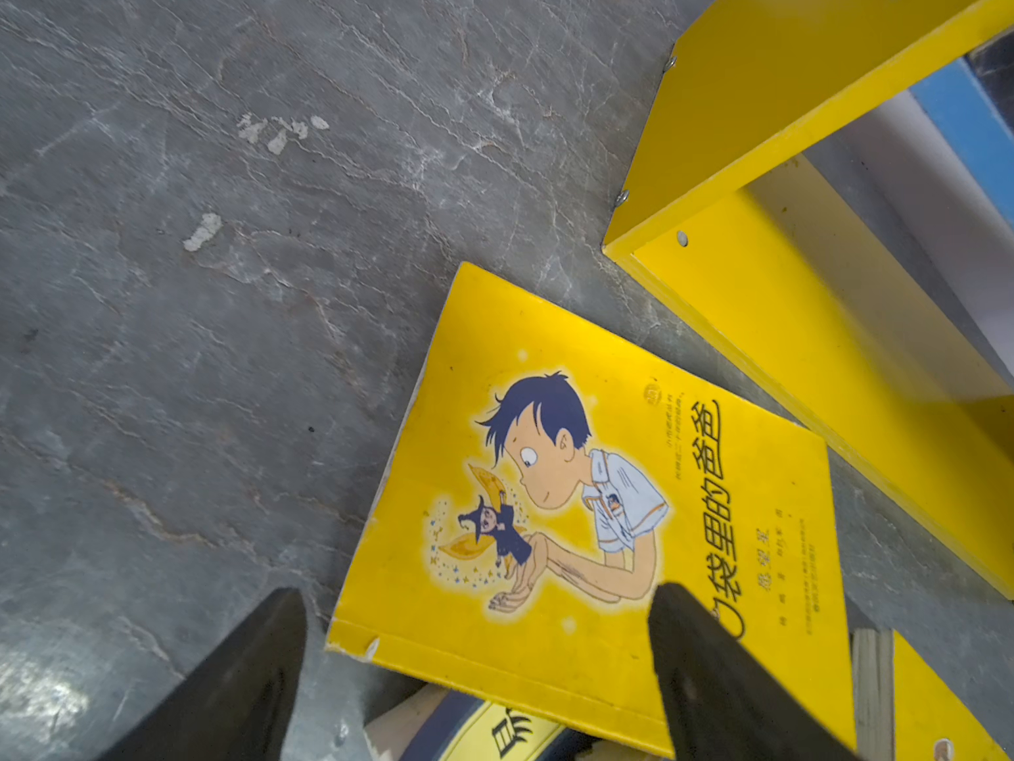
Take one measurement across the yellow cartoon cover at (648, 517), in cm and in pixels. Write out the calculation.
True size ≈ 14.6 cm
Edge pixels: (578, 728), (695, 378)
Size in pixels = sqrt((695 - 578)^2 + (728 - 378)^2) = 369 px
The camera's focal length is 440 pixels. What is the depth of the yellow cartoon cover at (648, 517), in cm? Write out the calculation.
Distance = focal length * true size / size in pixels = 440 * 14.6 / 369 = 17.4 cm
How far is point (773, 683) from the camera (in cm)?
6.7
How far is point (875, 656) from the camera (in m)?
0.23
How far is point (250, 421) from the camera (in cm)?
16.2
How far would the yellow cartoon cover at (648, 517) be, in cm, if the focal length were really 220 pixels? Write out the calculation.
Distance = focal length * true size / size in pixels = 220 * 14.6 / 369 = 8.7 cm
